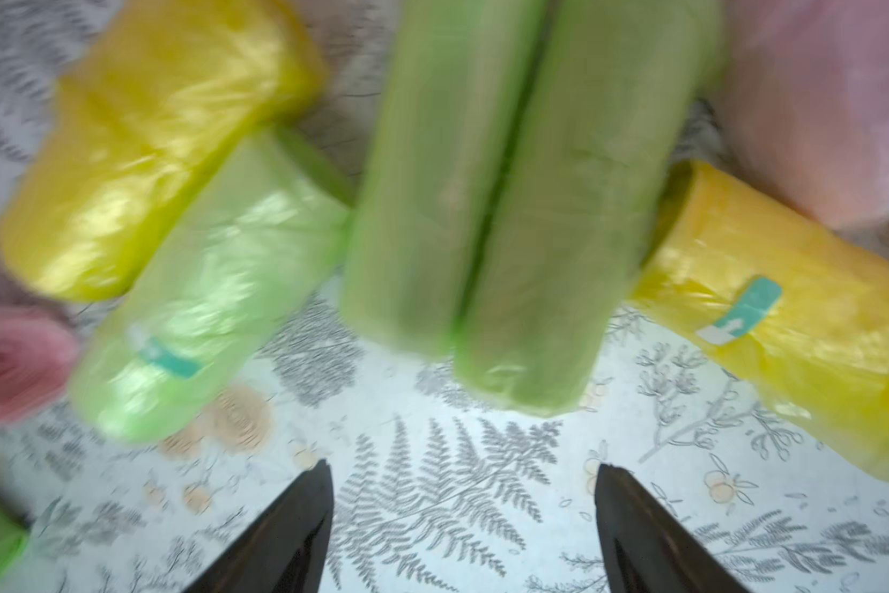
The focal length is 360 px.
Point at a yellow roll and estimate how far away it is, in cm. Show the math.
Location: (861, 355)
Edges: (782, 414), (865, 251)
Span in pixels = √((865 - 782)² + (414 - 251)²) = 183 px
Actual span ≈ 6.2 cm
Depth = focal length × actual span / span in pixels = 360 × 6.2 / 183 = 12.2 cm
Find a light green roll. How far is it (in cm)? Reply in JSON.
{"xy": [254, 246], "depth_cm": 13.7}
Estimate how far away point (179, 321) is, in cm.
14.1
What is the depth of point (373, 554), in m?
0.20
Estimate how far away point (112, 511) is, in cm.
21.5
